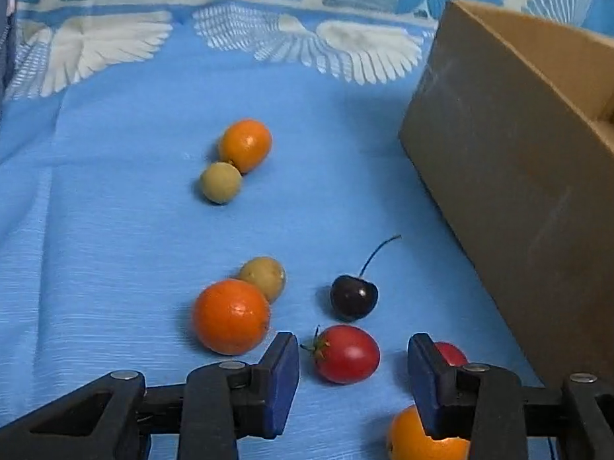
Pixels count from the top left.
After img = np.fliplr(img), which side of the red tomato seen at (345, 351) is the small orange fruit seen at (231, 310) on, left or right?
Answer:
right
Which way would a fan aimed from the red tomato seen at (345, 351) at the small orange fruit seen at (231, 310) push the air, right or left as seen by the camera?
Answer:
left
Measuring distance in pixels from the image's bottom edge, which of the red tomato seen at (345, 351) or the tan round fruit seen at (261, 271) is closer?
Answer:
the red tomato
